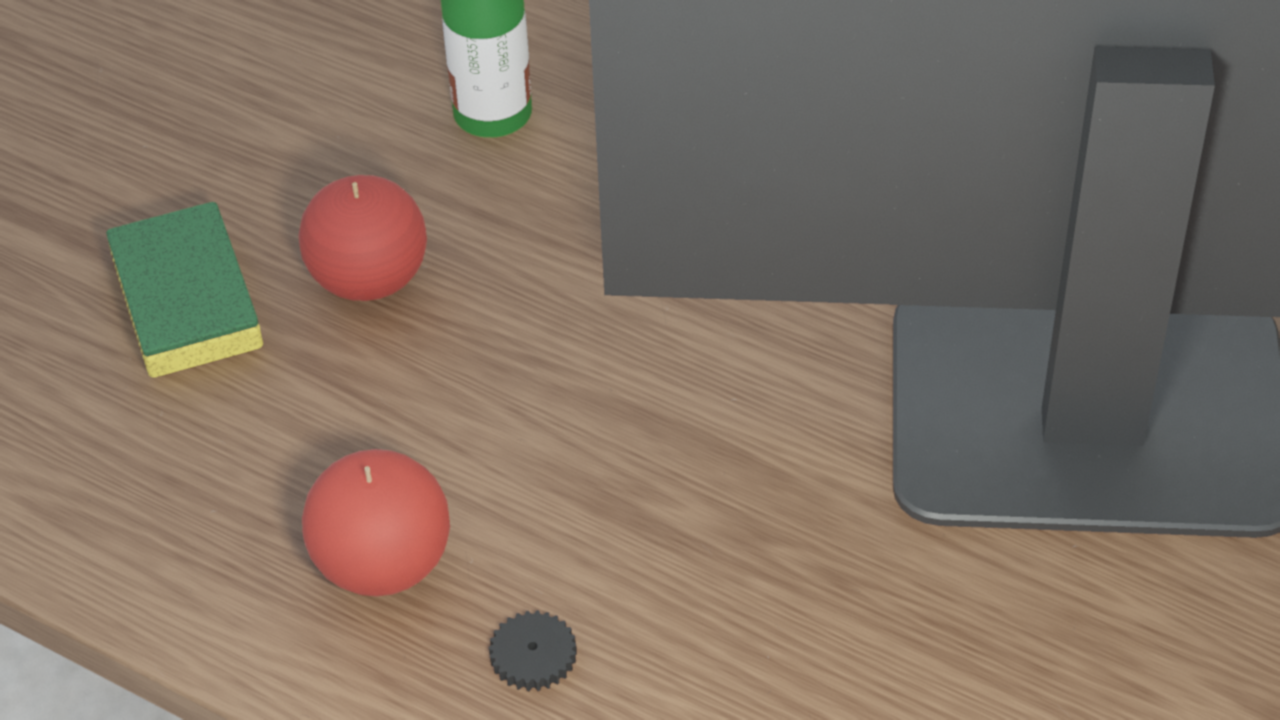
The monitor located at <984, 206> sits 4.3 ft from the camera.
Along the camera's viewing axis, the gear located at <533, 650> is 4.4 ft out.
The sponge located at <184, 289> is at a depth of 4.9 ft.
